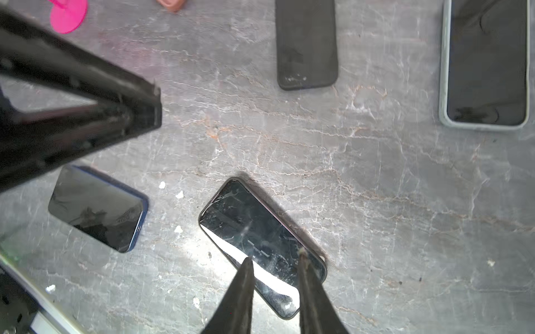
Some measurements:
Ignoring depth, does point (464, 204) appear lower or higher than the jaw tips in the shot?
higher

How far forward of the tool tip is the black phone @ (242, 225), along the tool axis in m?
0.103 m

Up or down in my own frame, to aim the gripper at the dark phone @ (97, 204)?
down

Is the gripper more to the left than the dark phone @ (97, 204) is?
no

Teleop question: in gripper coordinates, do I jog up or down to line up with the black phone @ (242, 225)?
down

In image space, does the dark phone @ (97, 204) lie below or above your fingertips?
above

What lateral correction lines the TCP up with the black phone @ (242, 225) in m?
0.035 m to the left

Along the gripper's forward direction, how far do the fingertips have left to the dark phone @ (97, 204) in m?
0.146 m

